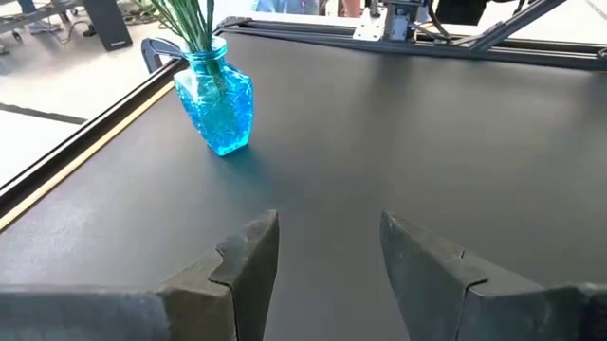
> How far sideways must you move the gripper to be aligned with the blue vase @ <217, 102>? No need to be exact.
107 mm to the left
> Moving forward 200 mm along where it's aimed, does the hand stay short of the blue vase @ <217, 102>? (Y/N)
Y
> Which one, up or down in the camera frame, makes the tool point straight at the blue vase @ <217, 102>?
up
